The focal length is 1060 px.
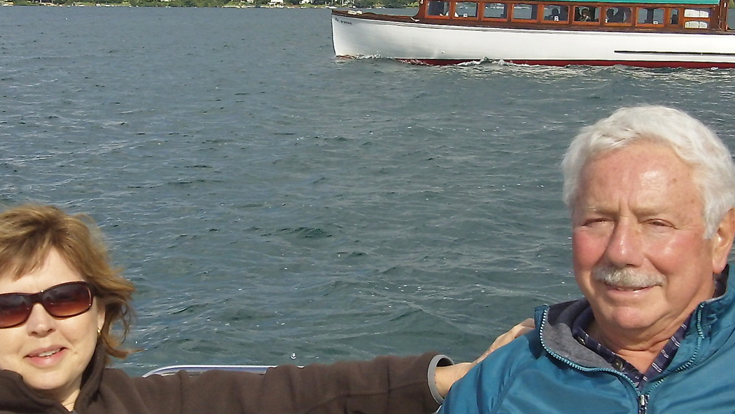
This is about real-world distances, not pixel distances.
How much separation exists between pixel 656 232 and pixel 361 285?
7.28 meters

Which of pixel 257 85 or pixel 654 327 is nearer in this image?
pixel 654 327

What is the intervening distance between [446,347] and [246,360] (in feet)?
5.09

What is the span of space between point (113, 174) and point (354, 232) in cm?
535

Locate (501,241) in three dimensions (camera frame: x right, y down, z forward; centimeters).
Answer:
(143, 37, 1151)

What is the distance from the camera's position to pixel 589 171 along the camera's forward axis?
8.28 ft

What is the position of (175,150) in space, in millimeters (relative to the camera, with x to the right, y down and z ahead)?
(-3322, -979, 18139)

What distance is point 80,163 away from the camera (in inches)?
656

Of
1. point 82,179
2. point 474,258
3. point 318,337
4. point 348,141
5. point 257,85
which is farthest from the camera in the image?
point 257,85

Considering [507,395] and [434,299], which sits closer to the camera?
[507,395]

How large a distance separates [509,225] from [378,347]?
4.49 meters

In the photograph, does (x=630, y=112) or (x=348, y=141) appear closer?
(x=630, y=112)

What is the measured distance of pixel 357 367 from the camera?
296 centimetres

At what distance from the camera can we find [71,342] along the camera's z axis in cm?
249

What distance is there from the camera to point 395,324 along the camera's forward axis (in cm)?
868

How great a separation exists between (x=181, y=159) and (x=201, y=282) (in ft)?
25.2

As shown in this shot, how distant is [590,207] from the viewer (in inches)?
99.2

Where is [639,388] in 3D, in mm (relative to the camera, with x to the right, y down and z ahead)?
(604, 403, 2421)

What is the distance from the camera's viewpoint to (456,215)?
1294cm

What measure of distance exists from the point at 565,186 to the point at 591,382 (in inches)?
18.3

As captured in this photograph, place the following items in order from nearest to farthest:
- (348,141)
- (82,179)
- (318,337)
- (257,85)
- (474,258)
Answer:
(318,337) < (474,258) < (82,179) < (348,141) < (257,85)

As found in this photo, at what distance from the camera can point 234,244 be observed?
36.6 feet

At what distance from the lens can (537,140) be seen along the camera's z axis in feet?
67.0
